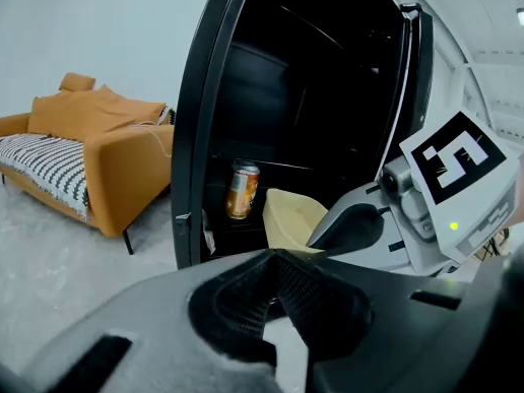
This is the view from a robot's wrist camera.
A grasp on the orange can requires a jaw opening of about 0.053 metres.
